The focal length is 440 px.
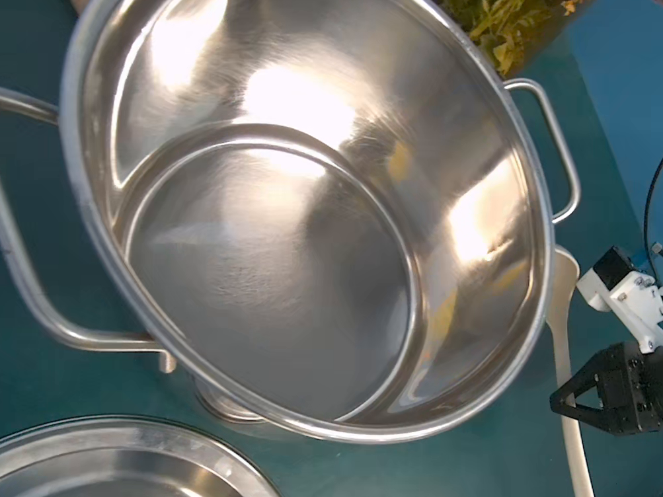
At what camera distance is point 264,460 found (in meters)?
0.329

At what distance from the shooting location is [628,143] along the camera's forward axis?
0.607 metres

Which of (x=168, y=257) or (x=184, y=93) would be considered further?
(x=168, y=257)

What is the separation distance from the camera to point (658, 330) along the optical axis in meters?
0.321

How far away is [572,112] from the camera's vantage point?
586mm

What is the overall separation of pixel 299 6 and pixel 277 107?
0.264ft

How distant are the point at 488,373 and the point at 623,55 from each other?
23.67 inches

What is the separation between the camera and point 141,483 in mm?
299

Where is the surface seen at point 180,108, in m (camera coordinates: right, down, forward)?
(-0.092, -0.081, 0.323)

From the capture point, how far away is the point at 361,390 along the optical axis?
36.4 cm

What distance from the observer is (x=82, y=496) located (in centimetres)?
28.9

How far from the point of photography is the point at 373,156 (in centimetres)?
38.4

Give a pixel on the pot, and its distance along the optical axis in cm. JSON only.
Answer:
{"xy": [265, 42], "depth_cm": 31.4}

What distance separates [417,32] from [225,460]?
0.301 metres

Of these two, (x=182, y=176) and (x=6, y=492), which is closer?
(x=6, y=492)

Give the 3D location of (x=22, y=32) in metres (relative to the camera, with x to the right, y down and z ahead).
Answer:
(-0.212, -0.139, 0.387)

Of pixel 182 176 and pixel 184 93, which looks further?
pixel 182 176
